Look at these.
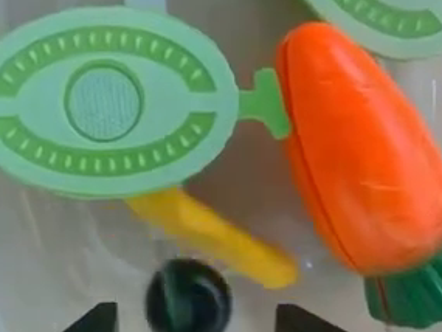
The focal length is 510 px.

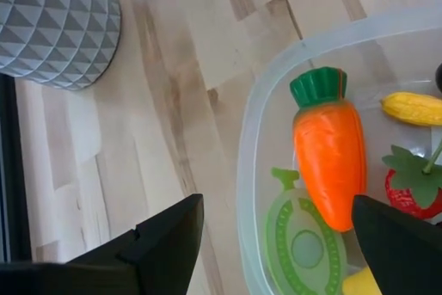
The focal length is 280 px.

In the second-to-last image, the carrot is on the right.
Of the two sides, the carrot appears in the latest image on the right.
